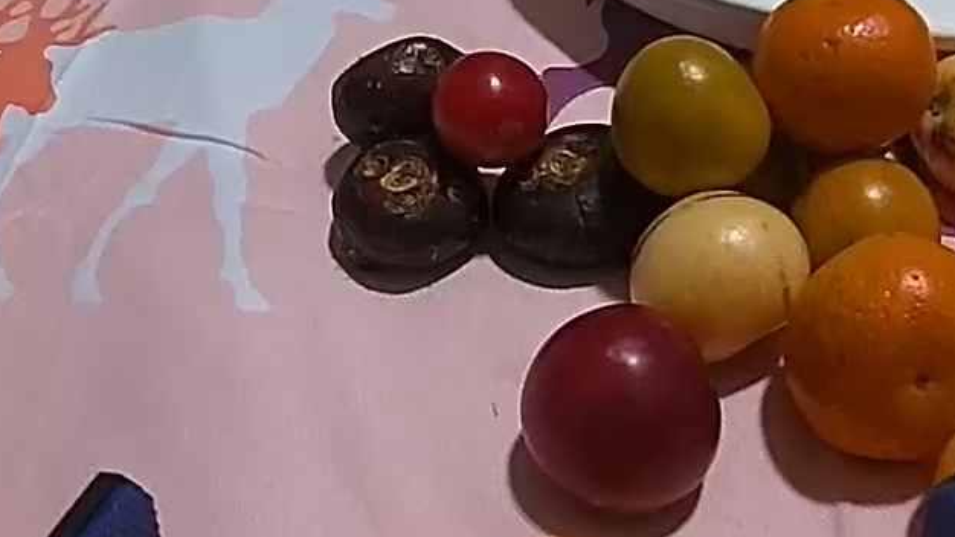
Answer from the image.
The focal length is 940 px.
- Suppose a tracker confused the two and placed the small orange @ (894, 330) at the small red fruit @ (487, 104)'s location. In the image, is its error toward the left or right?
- left
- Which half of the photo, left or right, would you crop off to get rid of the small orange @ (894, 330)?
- right
